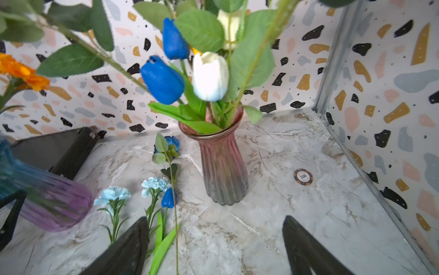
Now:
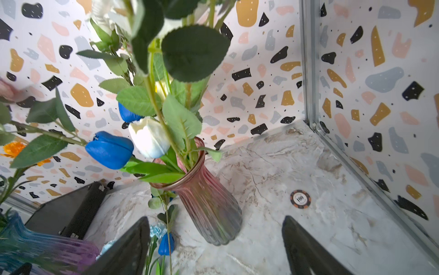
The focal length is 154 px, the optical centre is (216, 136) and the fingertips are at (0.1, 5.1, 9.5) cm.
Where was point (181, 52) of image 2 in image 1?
out of view
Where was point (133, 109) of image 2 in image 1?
[192, 40]
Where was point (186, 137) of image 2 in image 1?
[244, 86]
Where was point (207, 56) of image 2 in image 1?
out of view
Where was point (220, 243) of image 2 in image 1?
[225, 203]
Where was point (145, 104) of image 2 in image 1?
[207, 38]
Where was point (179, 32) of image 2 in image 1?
out of view
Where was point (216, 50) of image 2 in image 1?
out of view
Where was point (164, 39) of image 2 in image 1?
out of view
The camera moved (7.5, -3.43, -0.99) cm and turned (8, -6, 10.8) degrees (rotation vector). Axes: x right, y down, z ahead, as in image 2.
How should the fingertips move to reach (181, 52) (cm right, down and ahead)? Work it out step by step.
Same point in image 1: out of view, so can't triangulate
Estimated depth ≈ 8.9 cm
Right of the camera ≈ -2.0 cm
Down from the camera ≈ -4.5 cm
From the fingertips = (right, down, depth) - fingertips = (-2.0, -4.5, 8.9) - (0.1, 5.1, 9.5) = (-2.1, -9.6, -0.6) cm
Is that point where the fingertips would close? no
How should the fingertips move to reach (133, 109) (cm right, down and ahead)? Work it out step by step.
Same point in image 1: (192, 40)
Lens distortion: small
Corrected for the turn = (192, 40) rotated by (-8, 6, -10.8) degrees = (195, 73)
Disparity in x = 195 - 133 = 62 px
Pixels from centre = 195 - 216 = -21 px
Depth = (focal length · move right - pixels from centre · move ahead) / disparity = (154 · 7.5 - (-21) · (-0.99)) / 62 = (1155 - 20.79) / 62 = 1134.21 / 62 = 18.3 cm
Right of the camera ≈ -9.8 cm
Down from the camera ≈ -3.0 cm
From the fingertips = (right, down, depth) - fingertips = (-9.8, -3.0, 18.3) - (0.1, 5.1, 9.5) = (-9.9, -8.1, 8.8) cm
Is that point where the fingertips would close? no
